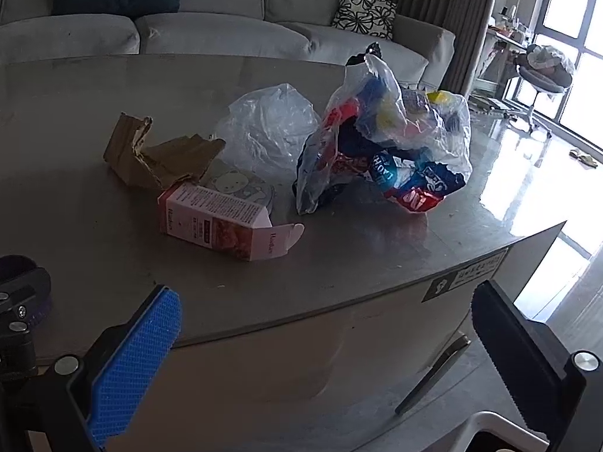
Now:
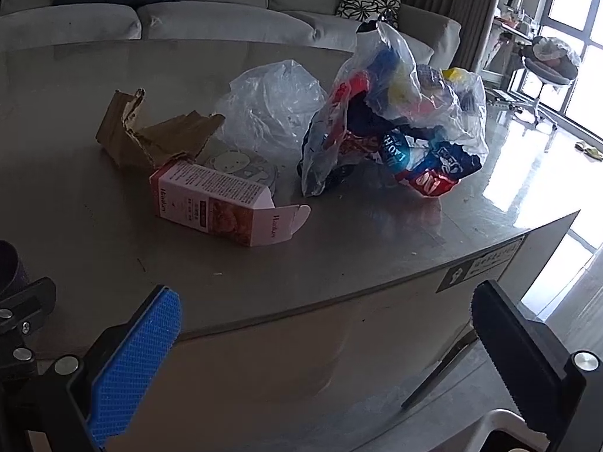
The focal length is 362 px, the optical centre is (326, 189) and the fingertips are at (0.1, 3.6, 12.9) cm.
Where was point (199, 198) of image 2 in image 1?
[203, 218]
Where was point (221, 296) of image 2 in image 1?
[224, 306]
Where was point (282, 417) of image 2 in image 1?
[279, 418]
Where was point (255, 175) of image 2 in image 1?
[253, 195]
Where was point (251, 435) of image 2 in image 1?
[251, 436]
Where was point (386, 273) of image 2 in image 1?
[374, 285]
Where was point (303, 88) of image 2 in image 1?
[297, 112]
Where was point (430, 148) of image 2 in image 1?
[416, 168]
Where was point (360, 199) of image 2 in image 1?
[351, 215]
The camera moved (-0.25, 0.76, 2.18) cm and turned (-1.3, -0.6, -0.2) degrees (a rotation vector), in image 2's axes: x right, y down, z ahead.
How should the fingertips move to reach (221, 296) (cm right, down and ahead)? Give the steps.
Match in image 1: (224, 306)
Lens distortion: small
Without the rotation = (224, 306) rotated by (1.3, 0.6, 0.2) degrees = (228, 296)
Disparity in x = 228 - 221 = 7 px, too small to triangulate
Estimated depth ≈ 17.1 cm
Right of the camera ≈ -5.3 cm
Down from the camera ≈ 5.4 cm
From the fingertips = (right, down, depth) - fingertips = (-5.3, 5.4, 17.1) - (0.1, 3.6, 12.9) = (-5.4, 1.8, 4.2) cm
Between the fingers? no
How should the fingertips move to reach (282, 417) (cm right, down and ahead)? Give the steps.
Match in image 1: (279, 418)
Lens distortion: too large to triangulate
Estimated depth ≈ 28.1 cm
Right of the camera ≈ -4.1 cm
Down from the camera ≈ 20.8 cm
From the fingertips = (right, down, depth) - fingertips = (-4.1, 20.8, 28.1) - (0.1, 3.6, 12.9) = (-4.2, 17.2, 15.2) cm
Between the fingers? no
